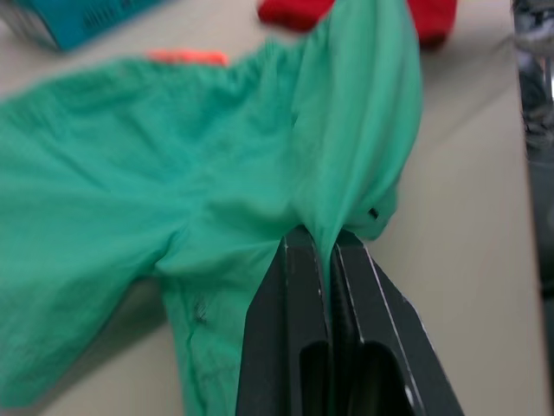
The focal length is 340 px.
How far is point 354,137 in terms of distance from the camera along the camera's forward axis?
100 mm

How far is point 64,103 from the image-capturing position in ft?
0.926

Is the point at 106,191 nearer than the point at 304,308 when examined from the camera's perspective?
No

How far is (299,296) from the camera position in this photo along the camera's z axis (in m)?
0.063

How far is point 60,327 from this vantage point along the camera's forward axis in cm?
16.1

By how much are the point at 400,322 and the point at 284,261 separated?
0.082ft

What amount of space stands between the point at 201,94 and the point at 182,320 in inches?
7.43

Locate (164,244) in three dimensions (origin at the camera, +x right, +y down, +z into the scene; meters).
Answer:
(-0.058, 0.019, 0.179)

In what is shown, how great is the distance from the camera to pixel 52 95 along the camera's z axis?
282mm

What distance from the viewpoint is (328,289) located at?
0.072 meters

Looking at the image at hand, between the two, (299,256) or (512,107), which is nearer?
(299,256)

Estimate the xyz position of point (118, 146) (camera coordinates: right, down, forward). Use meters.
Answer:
(-0.121, -0.047, 0.261)

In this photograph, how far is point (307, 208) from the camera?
0.089 meters

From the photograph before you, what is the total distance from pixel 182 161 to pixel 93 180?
0.201 ft

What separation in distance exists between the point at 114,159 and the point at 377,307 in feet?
0.799

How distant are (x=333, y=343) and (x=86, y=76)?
1.029 feet

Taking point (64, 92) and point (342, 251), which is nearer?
point (342, 251)

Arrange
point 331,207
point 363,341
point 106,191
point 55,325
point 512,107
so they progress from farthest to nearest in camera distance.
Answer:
point 512,107 > point 106,191 > point 55,325 > point 331,207 > point 363,341

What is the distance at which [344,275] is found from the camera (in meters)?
0.068

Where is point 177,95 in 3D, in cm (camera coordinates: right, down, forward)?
(-8.2, -9.3, 28.2)

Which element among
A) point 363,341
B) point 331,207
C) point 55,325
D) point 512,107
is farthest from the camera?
point 512,107

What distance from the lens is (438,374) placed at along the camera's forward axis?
54 mm
